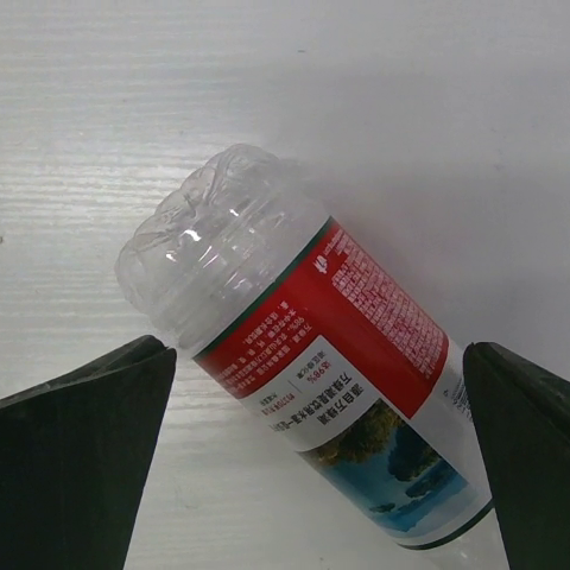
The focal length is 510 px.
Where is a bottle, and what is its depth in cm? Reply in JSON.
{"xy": [257, 285], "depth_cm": 13.6}
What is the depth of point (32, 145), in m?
0.185
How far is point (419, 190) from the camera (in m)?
0.199
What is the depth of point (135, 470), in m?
0.122
